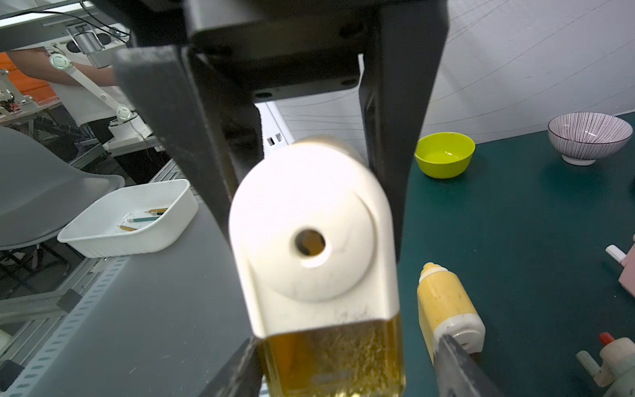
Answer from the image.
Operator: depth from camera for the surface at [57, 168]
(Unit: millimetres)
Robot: Approximately 1048 mm.
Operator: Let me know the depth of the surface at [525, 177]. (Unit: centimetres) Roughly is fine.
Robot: Approximately 47 cm.
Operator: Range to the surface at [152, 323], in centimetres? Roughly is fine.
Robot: Approximately 44 cm.
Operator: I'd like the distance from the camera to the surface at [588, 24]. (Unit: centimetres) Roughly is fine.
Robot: Approximately 45 cm.
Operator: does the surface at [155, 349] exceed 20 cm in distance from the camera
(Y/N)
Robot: Y.
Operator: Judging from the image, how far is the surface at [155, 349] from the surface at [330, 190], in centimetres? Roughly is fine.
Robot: Approximately 44 cm.
